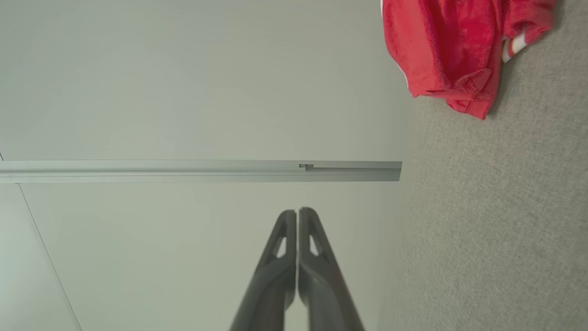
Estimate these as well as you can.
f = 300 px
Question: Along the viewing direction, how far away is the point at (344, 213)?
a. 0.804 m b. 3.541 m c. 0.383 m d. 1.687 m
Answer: a

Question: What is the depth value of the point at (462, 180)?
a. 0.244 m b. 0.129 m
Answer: a

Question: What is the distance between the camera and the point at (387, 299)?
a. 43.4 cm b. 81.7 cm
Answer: a

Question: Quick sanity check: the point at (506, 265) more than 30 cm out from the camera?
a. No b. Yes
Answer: a

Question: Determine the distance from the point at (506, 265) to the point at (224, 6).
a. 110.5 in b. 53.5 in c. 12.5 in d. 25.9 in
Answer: d

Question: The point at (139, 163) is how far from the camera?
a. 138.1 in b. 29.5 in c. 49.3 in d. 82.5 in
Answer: b

